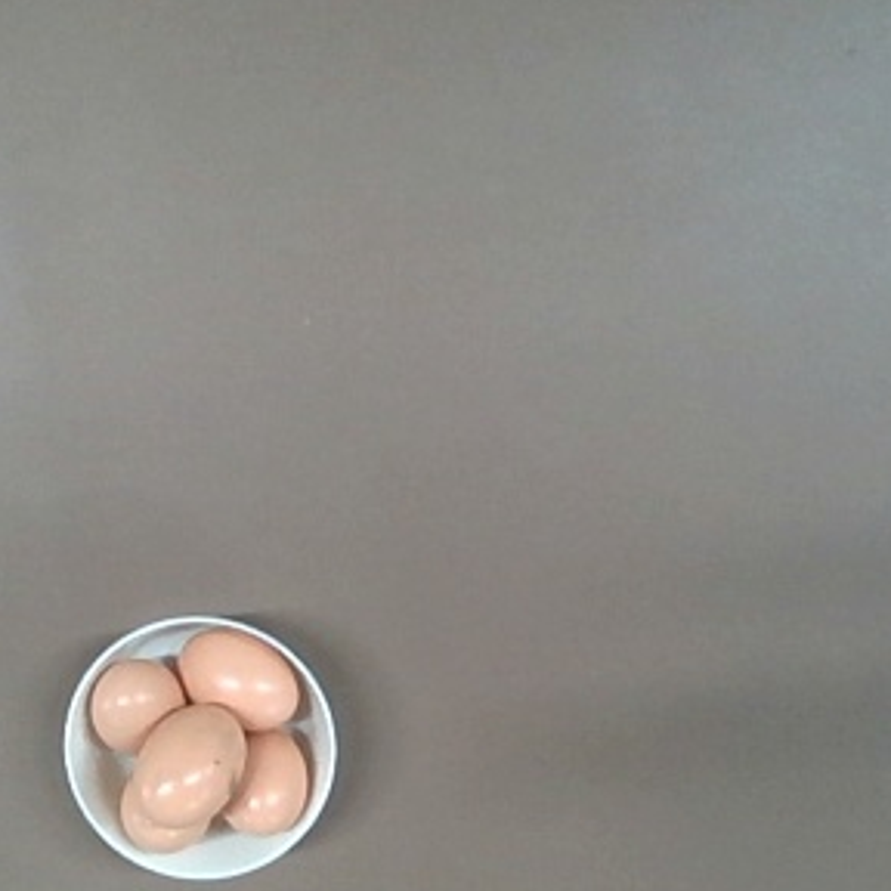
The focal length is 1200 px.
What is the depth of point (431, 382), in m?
0.550
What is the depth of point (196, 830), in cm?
52.8
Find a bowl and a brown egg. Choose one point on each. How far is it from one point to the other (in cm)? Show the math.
Bowl: at (100, 771), depth ≈ 54.3 cm
Brown egg: at (196, 753), depth ≈ 49.8 cm
Gap across the image ≈ 5.0 cm
Depth gap = 54.3 − 49.8 = 4.5 cm
Distance = √(gap across the image² + depth gap²) = √(5.0² + 4.5²) = 6.7 cm
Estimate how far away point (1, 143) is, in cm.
53.9
